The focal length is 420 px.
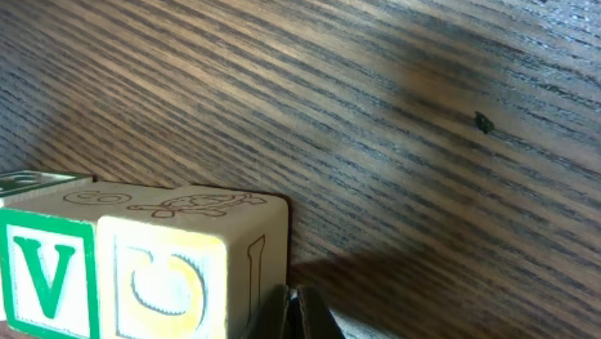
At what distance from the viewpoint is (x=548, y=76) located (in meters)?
0.08

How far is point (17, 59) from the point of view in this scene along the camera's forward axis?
0.12 metres

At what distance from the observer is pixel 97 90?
117 millimetres

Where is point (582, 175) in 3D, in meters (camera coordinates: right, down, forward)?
(0.056, 0.001, 0.084)

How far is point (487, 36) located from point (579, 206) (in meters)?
0.04

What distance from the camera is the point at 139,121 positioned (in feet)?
0.37

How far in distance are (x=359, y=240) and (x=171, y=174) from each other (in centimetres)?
5.3

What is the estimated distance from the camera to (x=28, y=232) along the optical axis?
0.305ft

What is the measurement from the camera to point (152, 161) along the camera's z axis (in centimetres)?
11.5

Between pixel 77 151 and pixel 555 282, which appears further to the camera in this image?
pixel 77 151

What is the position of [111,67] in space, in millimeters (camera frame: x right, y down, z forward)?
(-53, -28, 114)

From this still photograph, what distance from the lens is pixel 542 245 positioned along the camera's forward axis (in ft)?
0.29

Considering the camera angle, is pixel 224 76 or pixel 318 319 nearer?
pixel 318 319

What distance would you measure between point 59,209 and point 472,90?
0.10m

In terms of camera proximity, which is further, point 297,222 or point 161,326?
point 297,222

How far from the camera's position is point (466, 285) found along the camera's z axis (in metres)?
0.10

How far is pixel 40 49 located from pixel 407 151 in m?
0.11
